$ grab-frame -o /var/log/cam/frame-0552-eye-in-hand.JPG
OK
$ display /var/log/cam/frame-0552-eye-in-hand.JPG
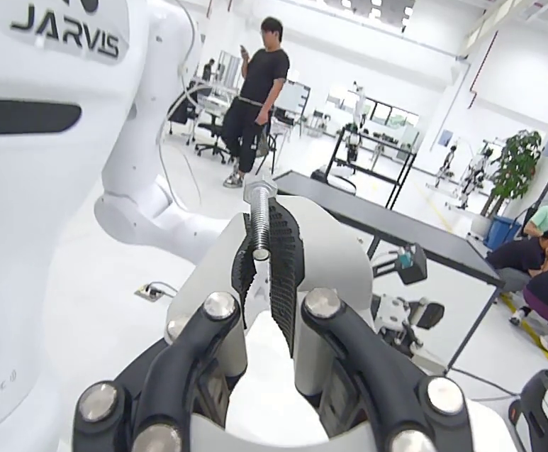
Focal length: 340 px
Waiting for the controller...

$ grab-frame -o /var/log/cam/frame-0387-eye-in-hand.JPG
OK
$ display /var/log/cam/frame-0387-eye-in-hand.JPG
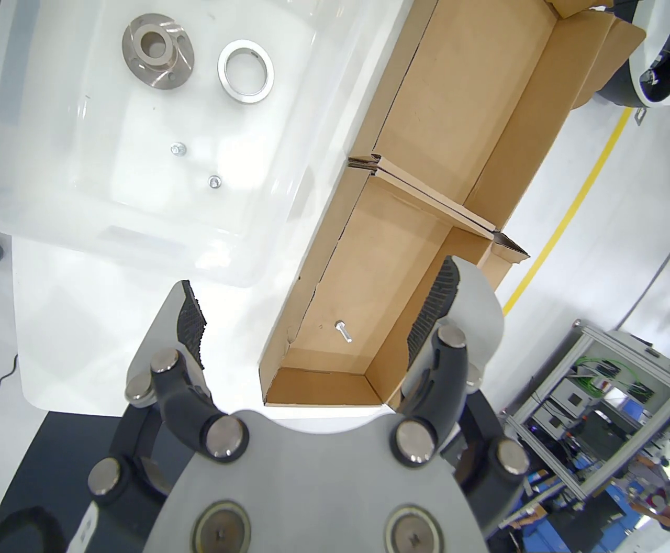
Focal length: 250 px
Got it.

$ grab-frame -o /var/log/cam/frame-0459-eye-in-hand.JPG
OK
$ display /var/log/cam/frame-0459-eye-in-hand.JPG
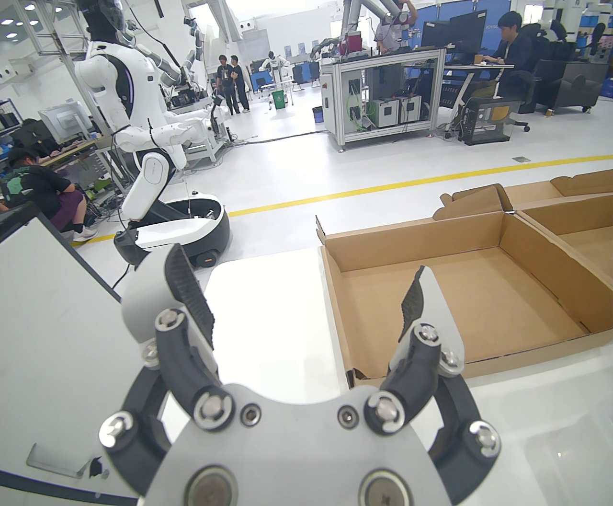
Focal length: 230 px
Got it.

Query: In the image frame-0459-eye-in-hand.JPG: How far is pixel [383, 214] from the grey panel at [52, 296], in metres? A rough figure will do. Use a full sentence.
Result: The vector from pixel [383, 214] to the grey panel at [52, 296] has a length of 1.8 m.
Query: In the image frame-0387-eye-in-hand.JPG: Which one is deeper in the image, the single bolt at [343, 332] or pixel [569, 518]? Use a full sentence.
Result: Between pixel [569, 518] and the single bolt at [343, 332], the one lying at greater depth is pixel [569, 518].
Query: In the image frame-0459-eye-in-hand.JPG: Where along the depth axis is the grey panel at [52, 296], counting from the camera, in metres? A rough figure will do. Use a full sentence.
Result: The depth of the grey panel at [52, 296] is 0.4 m.
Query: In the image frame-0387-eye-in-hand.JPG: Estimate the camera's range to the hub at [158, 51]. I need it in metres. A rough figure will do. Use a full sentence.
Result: The hub at [158, 51] appears at a camera distance of 0.2 m.
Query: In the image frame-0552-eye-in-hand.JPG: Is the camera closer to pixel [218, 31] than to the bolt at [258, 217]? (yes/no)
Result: No.
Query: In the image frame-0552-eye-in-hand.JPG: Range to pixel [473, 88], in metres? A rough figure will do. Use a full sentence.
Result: Relative to the camera, pixel [473, 88] sits at a depth of 6.6 m.
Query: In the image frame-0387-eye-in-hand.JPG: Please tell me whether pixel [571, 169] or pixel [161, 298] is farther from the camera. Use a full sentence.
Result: Of pixel [571, 169] and pixel [161, 298], the more distant from the viewpoint is pixel [571, 169].
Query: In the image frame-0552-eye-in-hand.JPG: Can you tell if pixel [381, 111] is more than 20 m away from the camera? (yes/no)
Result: No.
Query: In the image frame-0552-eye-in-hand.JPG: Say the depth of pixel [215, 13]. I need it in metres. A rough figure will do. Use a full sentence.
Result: The camera's distance to pixel [215, 13] comes out to 7.1 m.
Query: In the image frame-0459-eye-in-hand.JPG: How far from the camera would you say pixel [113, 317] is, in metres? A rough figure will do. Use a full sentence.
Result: The range from the camera to pixel [113, 317] is 0.5 m.
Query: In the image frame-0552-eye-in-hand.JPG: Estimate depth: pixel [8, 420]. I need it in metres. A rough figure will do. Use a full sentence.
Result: In camera coordinates, pixel [8, 420] has a depth of 0.3 m.
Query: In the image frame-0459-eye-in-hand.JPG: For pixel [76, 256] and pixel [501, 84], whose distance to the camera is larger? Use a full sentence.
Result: Checking pixel [76, 256] against pixel [501, 84], the farther from the camera turns out to be pixel [501, 84].
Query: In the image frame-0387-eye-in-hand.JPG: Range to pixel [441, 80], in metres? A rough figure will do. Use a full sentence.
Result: Pixel [441, 80] is at a depth of 0.3 m.
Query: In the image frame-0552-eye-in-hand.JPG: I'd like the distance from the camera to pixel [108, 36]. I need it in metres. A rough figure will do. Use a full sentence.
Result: The depth of pixel [108, 36] is 0.2 m.
